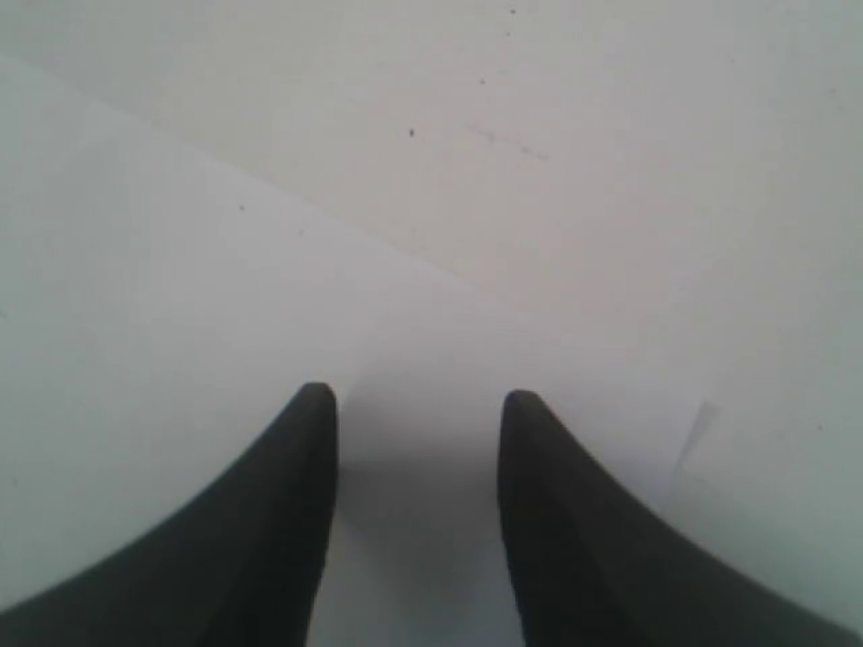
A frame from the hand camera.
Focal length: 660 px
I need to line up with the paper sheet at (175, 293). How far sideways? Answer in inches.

2.1 inches left.

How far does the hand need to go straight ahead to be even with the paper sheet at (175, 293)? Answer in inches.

About 1.4 inches, forward only.

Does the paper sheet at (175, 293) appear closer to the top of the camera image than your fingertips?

Yes.

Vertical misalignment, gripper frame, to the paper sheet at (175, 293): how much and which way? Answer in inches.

0.8 inches up relative to the gripper axis.

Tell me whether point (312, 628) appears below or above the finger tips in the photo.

In the photo, point (312, 628) is below the finger tips.

